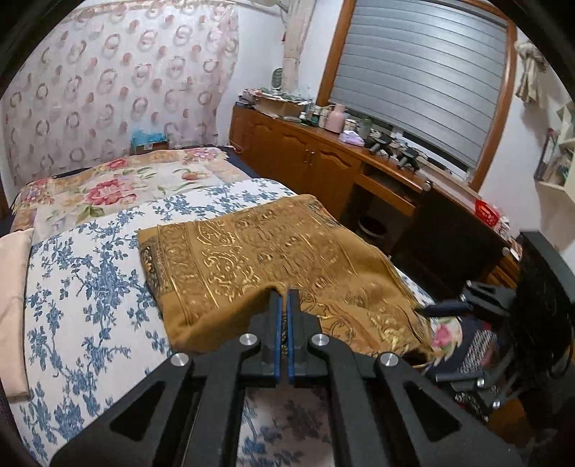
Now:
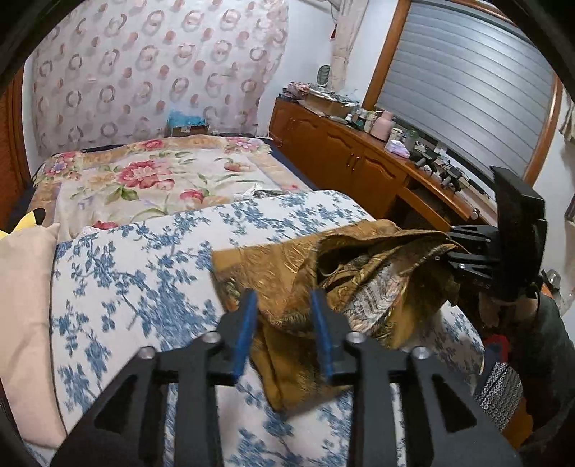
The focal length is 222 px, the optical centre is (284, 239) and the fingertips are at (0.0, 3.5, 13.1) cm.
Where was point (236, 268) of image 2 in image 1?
[152, 240]
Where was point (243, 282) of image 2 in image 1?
[156, 250]
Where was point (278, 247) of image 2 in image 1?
[191, 224]
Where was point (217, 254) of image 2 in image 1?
[140, 232]
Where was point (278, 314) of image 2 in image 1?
[183, 275]
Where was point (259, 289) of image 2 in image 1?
[169, 256]
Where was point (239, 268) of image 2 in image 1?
[154, 240]
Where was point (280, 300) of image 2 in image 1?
[187, 264]
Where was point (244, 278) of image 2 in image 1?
[158, 248]
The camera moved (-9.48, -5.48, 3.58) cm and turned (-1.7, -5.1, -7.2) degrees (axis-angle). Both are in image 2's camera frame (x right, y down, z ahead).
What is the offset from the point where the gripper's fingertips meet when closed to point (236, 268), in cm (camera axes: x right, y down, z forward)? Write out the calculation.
In image 1: (152, 240)
Lens distortion: too large to triangulate
Estimated depth ≈ 21.8 cm
Right of the camera ≈ -4.9 cm
Down from the camera ≈ 3.0 cm
Offset = (right, down, depth) − fingertips = (-4.9, 3.0, 21.8) − (0.0, 3.5, 13.1) = (-4.9, -0.5, 8.7) cm
Between the fingers? no
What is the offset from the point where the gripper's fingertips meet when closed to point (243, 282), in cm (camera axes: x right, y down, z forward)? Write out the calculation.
In image 1: (156, 250)
Lens distortion: too large to triangulate
Estimated depth ≈ 21.1 cm
Right of the camera ≈ -4.0 cm
Down from the camera ≈ 4.2 cm
Offset = (right, down, depth) − fingertips = (-4.0, 4.2, 21.1) − (0.0, 3.5, 13.1) = (-4.0, 0.7, 8.0) cm
Between the fingers? no
